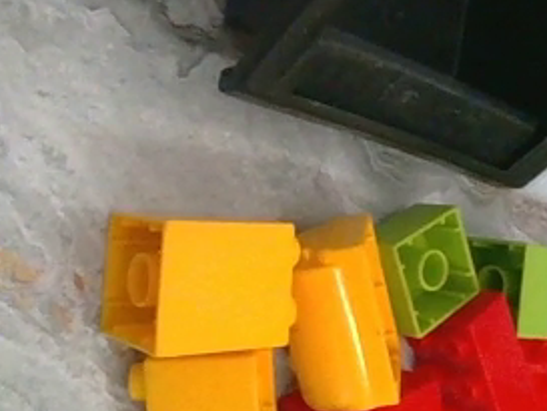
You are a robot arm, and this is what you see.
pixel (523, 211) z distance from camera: 0.316 metres.
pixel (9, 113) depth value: 0.194 metres.
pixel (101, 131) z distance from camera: 0.209 metres.
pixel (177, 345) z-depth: 0.190 metres.
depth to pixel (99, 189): 0.210 metres.
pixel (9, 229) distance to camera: 0.197 metres.
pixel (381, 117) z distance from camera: 0.222 metres.
